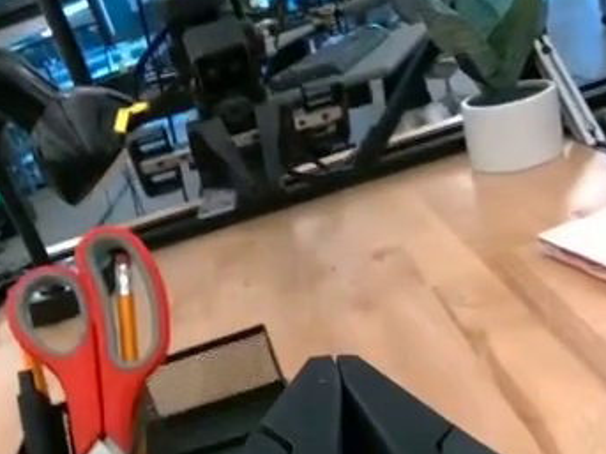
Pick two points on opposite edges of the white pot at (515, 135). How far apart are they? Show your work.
Real size ≈ 7.2 cm
Opposite edges: (509, 101), (521, 169)
Size in the image = √((521 - 509)² + (169 - 101)²) = 69 px
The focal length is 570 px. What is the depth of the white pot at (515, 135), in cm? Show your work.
Depth = focal length · real size / size in the image = 570 · 7.2 / 69 = 59.5 cm
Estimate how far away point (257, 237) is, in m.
0.675
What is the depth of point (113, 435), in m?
0.241
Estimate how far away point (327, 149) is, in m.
0.511
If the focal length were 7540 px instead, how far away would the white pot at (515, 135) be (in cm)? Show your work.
Depth = focal length · real size / size in the image = 7540 · 7.2 / 69 = 786.8 cm
